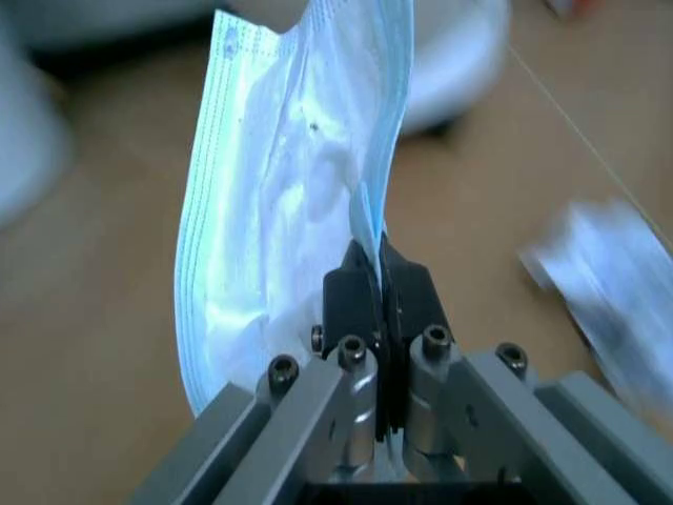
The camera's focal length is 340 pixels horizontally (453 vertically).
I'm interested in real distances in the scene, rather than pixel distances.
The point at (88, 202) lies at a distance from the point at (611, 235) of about 0.746 m.
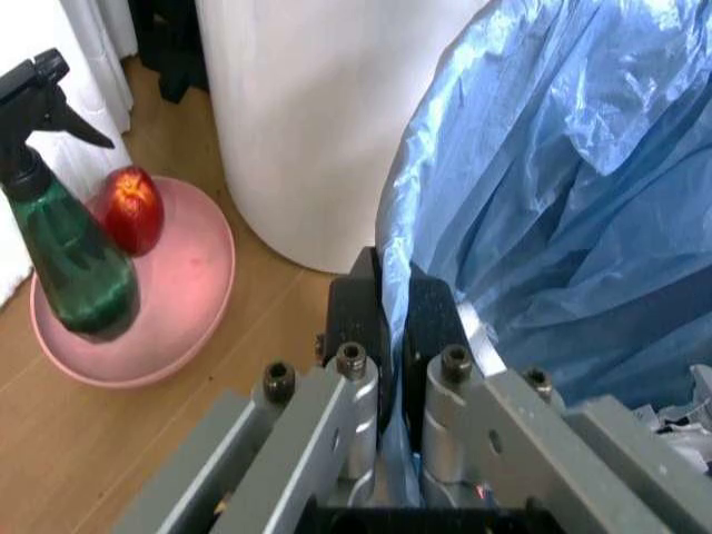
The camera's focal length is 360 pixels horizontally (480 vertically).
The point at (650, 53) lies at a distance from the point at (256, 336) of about 0.409 m.
